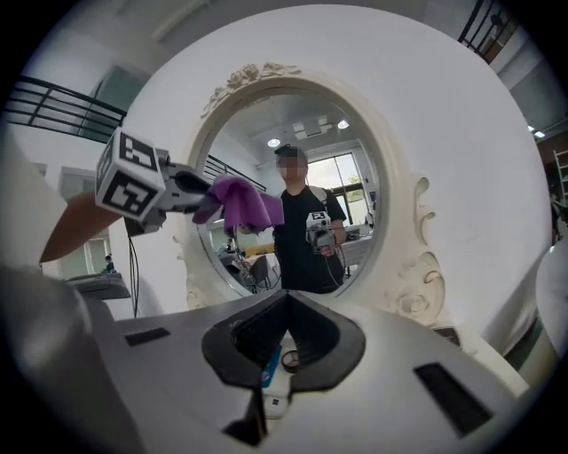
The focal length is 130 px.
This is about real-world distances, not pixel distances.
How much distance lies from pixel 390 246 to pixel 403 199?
0.082 metres

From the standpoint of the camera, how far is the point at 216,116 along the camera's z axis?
0.292m

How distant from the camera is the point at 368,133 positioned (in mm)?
195

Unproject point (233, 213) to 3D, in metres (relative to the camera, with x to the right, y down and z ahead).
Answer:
(-0.089, -0.021, 0.217)

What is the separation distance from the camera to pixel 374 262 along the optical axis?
192mm

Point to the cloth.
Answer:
[240, 203]

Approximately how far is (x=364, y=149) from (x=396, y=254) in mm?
212

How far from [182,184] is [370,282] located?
350 millimetres

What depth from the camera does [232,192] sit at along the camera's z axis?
215 mm

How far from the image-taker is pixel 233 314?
2.56 inches

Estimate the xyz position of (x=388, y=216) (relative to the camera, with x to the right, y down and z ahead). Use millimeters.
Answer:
(164, -14, 187)

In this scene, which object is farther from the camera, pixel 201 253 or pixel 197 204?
pixel 201 253

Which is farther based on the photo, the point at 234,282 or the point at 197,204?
the point at 234,282

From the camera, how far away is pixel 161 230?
34.5cm

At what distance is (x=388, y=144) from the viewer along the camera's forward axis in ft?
0.587

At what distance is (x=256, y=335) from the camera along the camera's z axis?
67mm

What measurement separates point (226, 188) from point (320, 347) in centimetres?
23.3

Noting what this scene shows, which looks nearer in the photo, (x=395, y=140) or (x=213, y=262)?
(x=395, y=140)
